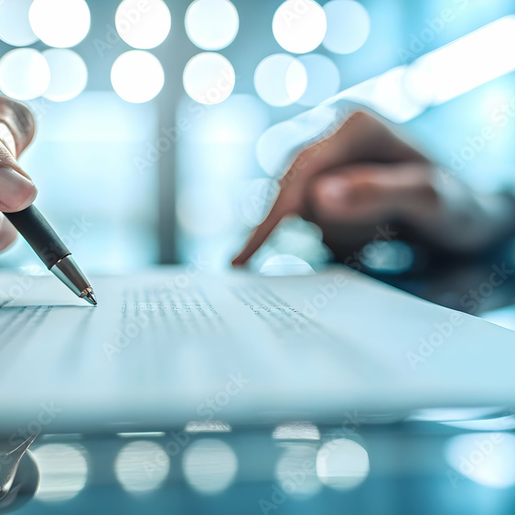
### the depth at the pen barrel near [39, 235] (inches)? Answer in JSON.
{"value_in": 8}

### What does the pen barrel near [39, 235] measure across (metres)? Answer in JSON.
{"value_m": 0.01}

